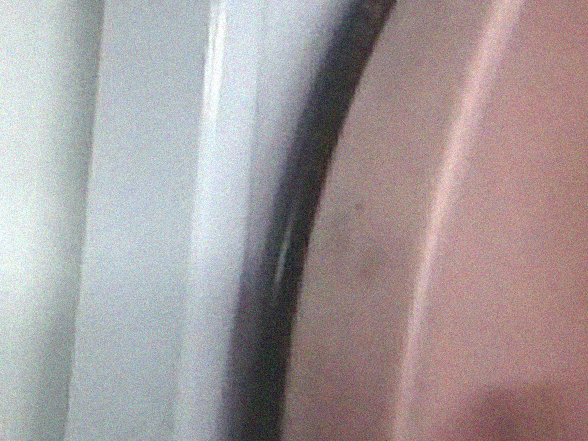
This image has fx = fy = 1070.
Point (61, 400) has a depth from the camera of 0.164 m.
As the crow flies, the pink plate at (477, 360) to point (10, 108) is 0.077 m.
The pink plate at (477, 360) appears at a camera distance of 0.158 m.
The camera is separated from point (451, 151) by 0.098 m.
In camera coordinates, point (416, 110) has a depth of 0.105 m.
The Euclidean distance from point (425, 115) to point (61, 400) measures 0.086 m.
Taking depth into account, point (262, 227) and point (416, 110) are 0.033 m apart.
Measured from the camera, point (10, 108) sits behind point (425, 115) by 0.054 m.
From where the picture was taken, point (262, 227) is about 0.131 m away.
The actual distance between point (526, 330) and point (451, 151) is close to 0.073 m.
